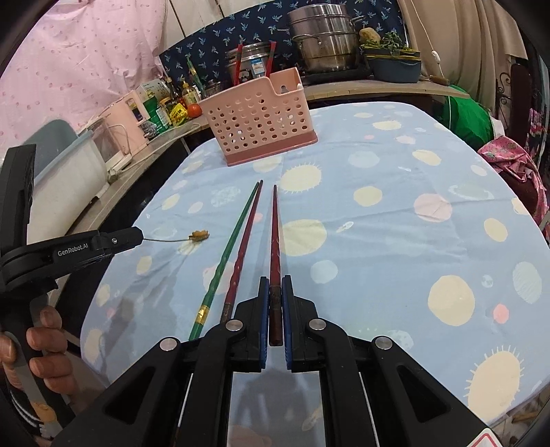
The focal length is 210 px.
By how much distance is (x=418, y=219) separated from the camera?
18.3cm

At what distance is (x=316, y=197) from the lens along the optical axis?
25.6 cm

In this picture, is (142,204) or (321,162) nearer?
(321,162)

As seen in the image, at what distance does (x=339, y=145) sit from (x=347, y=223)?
18.1 centimetres

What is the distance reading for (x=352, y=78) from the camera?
0.658m

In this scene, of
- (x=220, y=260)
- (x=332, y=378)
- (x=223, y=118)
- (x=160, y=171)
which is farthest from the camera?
(x=160, y=171)

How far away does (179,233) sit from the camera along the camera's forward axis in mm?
295

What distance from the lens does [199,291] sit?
0.691ft

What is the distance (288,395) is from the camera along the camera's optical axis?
0.389 ft

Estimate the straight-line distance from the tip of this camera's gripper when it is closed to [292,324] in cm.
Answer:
5.5

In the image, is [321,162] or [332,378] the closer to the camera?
[332,378]

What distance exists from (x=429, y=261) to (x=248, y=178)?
0.286m

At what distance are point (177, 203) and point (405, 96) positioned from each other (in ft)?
2.552

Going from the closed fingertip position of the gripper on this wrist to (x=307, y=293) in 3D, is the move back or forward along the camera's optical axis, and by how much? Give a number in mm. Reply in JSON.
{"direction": "forward", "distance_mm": 45}

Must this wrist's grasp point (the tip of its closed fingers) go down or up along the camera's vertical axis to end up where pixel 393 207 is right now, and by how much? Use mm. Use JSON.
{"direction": "up", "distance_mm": 62}

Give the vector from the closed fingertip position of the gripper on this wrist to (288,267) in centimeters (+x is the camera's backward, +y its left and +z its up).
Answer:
(-7.0, -1.0, 0.2)

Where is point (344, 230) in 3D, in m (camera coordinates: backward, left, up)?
(-0.208, -0.069, 0.000)

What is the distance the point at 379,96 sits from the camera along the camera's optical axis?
1.758 ft

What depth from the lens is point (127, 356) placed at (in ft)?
0.553

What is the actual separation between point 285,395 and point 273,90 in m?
0.392

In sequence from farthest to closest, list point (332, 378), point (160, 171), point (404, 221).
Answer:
1. point (160, 171)
2. point (404, 221)
3. point (332, 378)

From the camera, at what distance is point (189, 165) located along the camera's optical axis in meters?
0.498

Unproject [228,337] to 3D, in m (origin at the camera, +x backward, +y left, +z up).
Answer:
(-0.065, 0.017, -0.036)

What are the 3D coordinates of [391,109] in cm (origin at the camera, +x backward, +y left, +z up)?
(-41.6, -29.0, 30.6)

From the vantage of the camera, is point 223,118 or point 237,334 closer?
point 237,334

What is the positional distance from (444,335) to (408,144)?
296 millimetres

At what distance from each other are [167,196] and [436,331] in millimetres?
479
